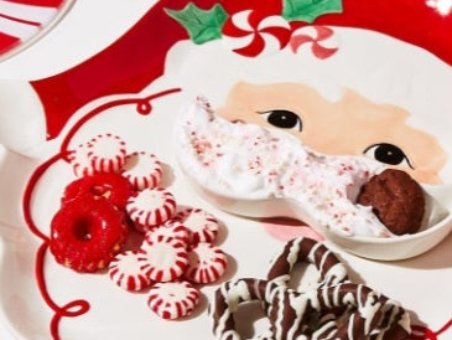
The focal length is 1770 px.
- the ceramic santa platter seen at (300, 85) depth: 0.921 m.
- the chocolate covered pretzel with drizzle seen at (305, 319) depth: 0.811 m.
